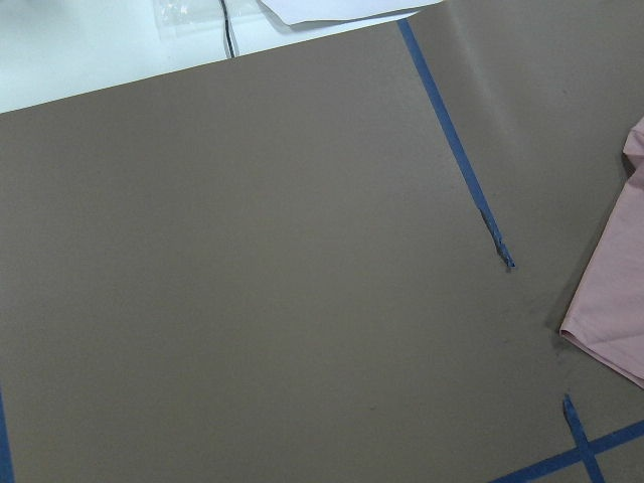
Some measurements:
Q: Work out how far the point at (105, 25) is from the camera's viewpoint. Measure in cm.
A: 52.2 cm.
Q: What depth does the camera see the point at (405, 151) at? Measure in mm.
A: 409 mm.
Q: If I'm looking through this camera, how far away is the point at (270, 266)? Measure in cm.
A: 37.5 cm.
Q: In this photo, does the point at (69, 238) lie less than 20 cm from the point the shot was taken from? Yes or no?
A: No.
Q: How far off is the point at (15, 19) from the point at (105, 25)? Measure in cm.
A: 9.9 cm.
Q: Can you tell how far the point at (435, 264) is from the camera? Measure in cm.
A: 38.4 cm.
